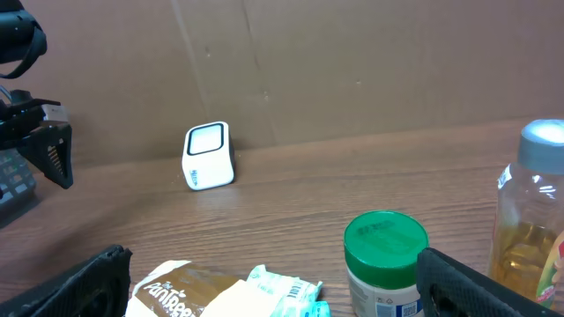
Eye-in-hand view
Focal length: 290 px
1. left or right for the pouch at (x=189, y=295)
left
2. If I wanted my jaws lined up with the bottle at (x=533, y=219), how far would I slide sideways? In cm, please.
right 16.6
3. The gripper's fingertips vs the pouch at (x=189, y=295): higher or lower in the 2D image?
higher
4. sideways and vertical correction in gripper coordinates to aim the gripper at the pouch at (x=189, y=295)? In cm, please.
left 7.6, then down 13.3
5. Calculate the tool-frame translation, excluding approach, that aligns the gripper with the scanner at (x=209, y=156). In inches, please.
left 5.1, then down 5.6
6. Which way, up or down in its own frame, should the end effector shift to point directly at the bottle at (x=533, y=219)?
down
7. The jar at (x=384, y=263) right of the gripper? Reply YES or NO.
YES
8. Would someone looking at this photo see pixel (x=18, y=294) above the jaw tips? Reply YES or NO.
NO
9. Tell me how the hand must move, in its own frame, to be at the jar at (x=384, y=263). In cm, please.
right 7.4, then down 8.2, then forward 8.1
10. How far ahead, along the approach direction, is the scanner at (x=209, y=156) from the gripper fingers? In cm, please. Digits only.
40.0
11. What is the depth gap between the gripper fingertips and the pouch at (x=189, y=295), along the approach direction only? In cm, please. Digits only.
9.7
